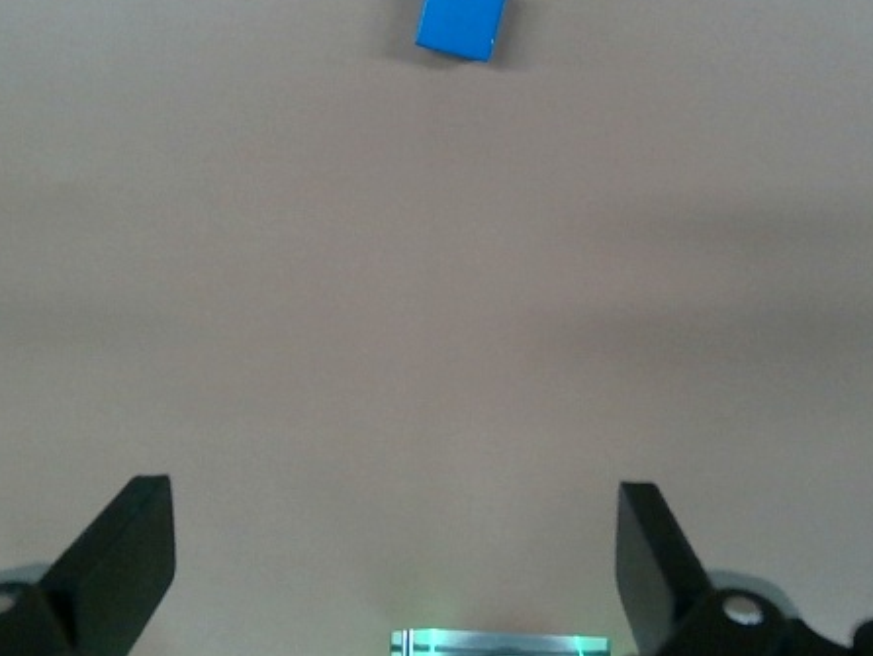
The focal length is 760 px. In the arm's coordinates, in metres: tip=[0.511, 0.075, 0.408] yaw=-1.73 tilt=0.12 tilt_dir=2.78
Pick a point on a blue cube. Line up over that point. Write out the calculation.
Blue cube: at (460, 14)
Spot straight below the gripper: (446, 176)
Gap right in the picture ≈ 0.012 m
Gap up in the picture ≈ 0.114 m
Picture right, in the arm's axes = (cos(yaw), sin(yaw)) = (cos(-1.73), sin(-1.73)) = (-0.159, -0.987)
Picture up, in the arm's axes = (-sin(yaw), cos(yaw)) = (0.987, -0.159)
Move = gap right × picture right + gap up × picture up = 0.012 × (-0.159, -0.987) + 0.114 × (0.987, -0.159) = (0.111, -0.030) m
New position = tip + move = (0.511, 0.075) + (0.111, -0.030) = (0.622, 0.045) m
Length of the move = √(0.111² + (-0.030)²) = 0.115 m
Lined up before the move (within 0.02 m)? 0.115 ≥ 0.02, so no
